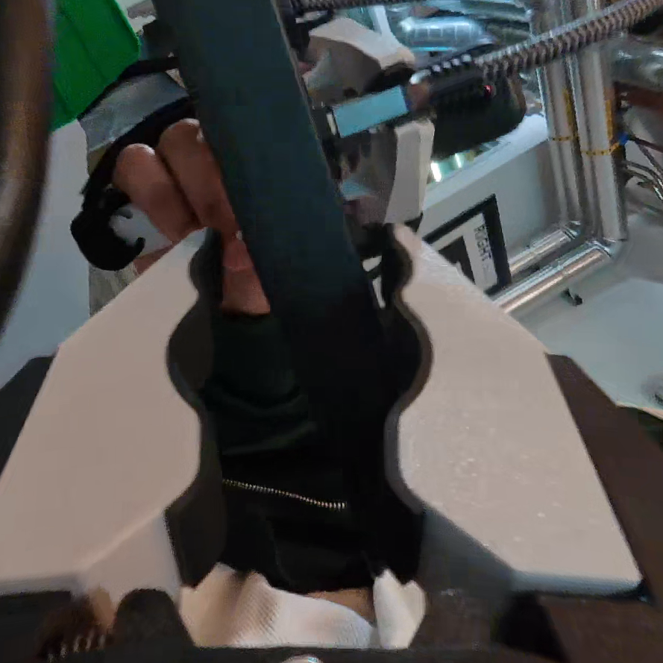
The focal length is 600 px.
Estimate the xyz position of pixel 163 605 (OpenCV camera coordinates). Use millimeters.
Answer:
(-17, 27, 61)

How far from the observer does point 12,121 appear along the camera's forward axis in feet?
0.16

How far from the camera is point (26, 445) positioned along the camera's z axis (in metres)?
0.08

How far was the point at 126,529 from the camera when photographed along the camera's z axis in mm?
68

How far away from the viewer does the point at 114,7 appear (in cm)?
28.6

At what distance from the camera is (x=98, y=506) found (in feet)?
0.23

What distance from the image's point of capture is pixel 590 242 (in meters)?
3.40

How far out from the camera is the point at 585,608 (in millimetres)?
64

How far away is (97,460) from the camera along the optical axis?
76mm

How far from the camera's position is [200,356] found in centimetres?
10.2
